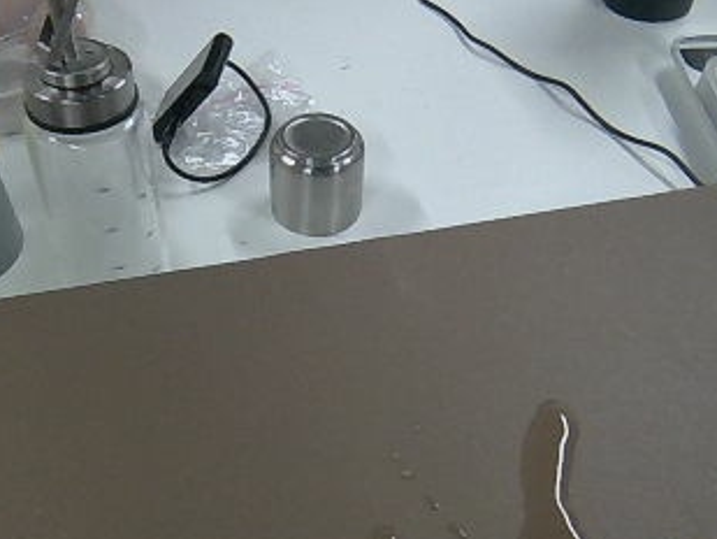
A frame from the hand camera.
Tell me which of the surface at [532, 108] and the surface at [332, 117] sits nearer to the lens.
surface at [332, 117]
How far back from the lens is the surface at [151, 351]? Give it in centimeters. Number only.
45.0
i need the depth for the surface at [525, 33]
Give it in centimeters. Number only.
84.1
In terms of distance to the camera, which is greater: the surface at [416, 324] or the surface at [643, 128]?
surface at [643, 128]
